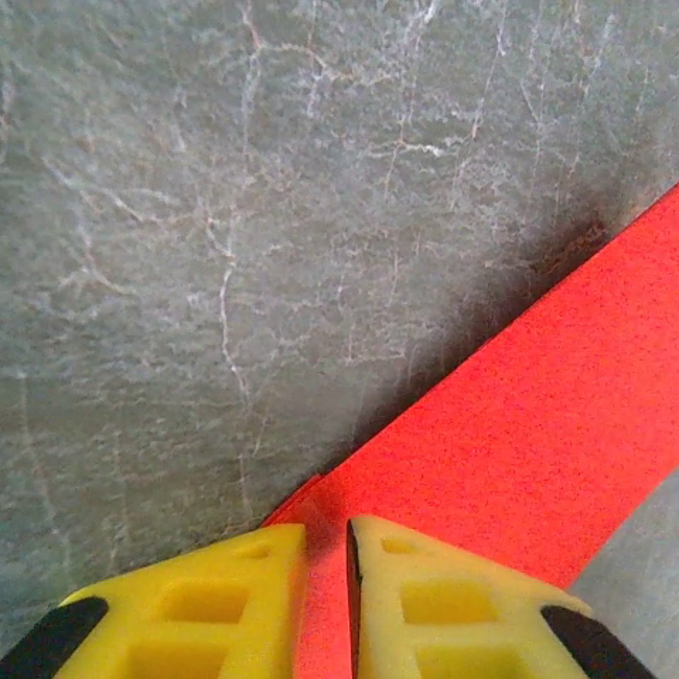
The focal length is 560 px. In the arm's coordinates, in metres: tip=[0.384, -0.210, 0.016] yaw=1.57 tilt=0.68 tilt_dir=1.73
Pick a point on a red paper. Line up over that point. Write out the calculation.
Red paper: at (542, 426)
Where the gripper would land: (317, 546)
Gap right in the picture ≈ 0.062 m
Gap up in the picture ≈ 0.002 m
Picture right, in the arm's axes = (cos(yaw), sin(yaw)) = (cos(1.57), sin(1.57)) = (0.001, 1.000)
Picture up, in the arm's axes = (-sin(yaw), cos(yaw)) = (-1.000, 0.001)
Move = gap right × picture right + gap up × picture up = 0.062 × (0.001, 1.000) + 0.002 × (-1.000, 0.001) = (-0.002, 0.062) m
New position = tip + move = (0.384, -0.210) + (-0.002, 0.062) = (0.382, -0.148) m
Length of the move = √((-0.002)² + 0.062²) = 0.062 m
Lined up before the move (within 0.02 m)? 0.062 ≥ 0.02, so no
